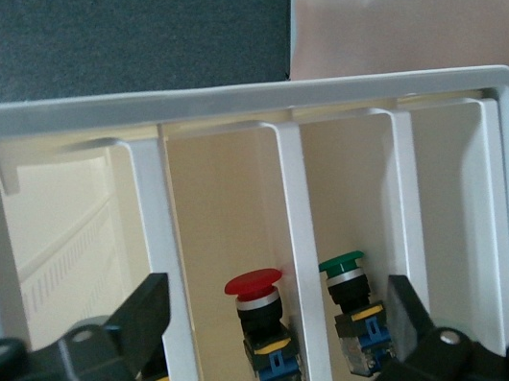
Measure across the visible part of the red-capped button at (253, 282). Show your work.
True size: about 1.9 cm
Edge pixels: (250, 271), (258, 298)
Apparent size = sqrt((258 - 250)^2 + (298 - 271)^2) = 28 px
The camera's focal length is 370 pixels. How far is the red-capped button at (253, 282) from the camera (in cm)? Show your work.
Distance = focal length * true size / apparent size = 370 * 1.9 / 28 = 25.1 cm
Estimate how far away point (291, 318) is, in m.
0.24
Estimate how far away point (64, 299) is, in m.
0.23
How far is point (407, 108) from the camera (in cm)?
21.4
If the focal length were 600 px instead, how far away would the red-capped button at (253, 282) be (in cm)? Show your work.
Distance = focal length * true size / apparent size = 600 * 1.9 / 28 = 40.7 cm
